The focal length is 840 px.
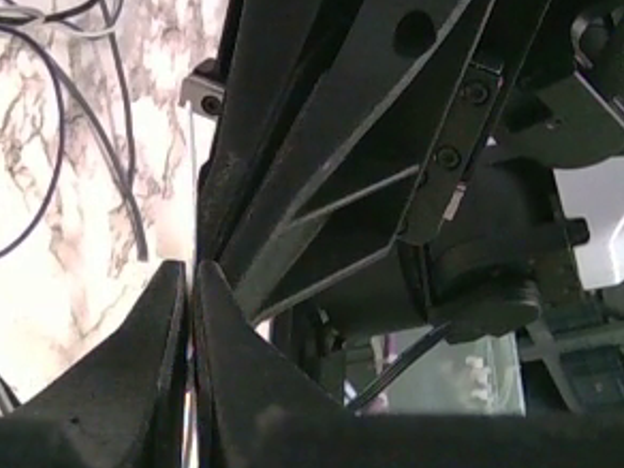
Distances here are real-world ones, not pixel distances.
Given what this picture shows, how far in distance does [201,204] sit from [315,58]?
0.038 metres

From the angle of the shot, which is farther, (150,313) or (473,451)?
(150,313)

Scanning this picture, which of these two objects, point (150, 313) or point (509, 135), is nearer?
point (150, 313)

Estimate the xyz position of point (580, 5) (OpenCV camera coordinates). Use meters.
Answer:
(0.086, -0.074, 0.279)

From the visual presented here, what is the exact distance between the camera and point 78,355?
29.1 centimetres

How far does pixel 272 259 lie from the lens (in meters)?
0.174

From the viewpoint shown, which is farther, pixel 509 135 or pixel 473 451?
pixel 509 135

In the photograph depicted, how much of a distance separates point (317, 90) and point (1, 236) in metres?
0.149

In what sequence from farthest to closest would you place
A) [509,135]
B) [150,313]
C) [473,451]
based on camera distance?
[509,135], [150,313], [473,451]

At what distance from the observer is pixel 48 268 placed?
28.6 centimetres

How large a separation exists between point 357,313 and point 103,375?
37.7cm

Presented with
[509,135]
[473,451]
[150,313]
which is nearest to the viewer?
[473,451]

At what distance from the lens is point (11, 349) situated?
26.1 cm

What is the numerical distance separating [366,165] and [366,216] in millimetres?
19

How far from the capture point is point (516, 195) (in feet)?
1.311

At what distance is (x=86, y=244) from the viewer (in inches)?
12.18

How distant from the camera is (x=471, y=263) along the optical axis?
1.338 feet

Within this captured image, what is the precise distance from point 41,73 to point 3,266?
0.275 feet

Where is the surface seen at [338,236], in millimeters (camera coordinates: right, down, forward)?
(6, 0, 207)

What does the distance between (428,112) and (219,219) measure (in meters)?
0.062

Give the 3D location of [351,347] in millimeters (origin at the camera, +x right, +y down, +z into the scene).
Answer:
(21, 65, 500)

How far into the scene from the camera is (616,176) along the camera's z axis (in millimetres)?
397

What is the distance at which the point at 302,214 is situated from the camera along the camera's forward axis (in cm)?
17.6
